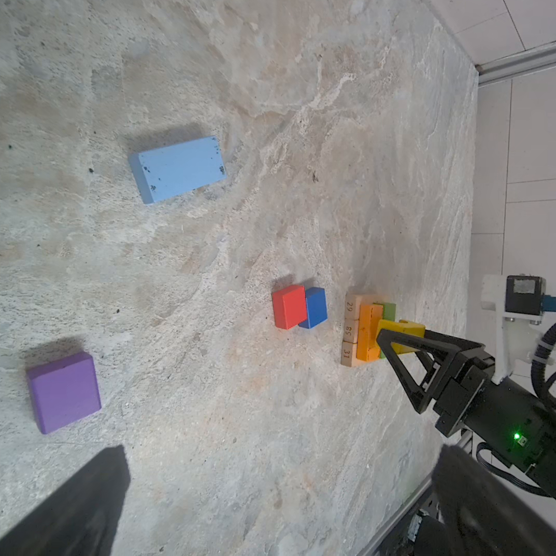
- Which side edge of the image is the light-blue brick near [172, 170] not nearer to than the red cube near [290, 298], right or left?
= right
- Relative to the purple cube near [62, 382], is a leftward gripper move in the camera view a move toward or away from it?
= toward
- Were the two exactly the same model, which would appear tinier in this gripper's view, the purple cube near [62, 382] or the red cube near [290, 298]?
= the red cube
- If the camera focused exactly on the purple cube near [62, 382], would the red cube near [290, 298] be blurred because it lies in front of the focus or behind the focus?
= behind the focus
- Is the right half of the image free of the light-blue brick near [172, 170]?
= yes
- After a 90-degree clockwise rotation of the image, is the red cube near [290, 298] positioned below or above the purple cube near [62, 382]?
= below
